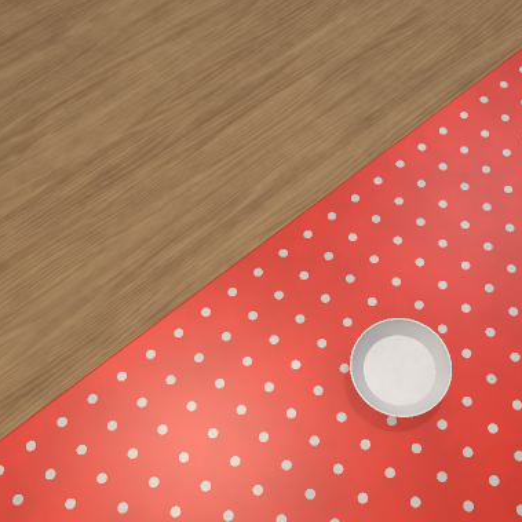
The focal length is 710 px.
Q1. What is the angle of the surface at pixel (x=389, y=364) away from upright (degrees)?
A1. 90

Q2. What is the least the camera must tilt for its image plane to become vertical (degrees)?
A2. 65

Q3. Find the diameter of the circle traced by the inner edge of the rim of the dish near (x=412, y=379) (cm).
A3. 8.0

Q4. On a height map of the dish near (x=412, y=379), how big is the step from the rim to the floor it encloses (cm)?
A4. 1.1

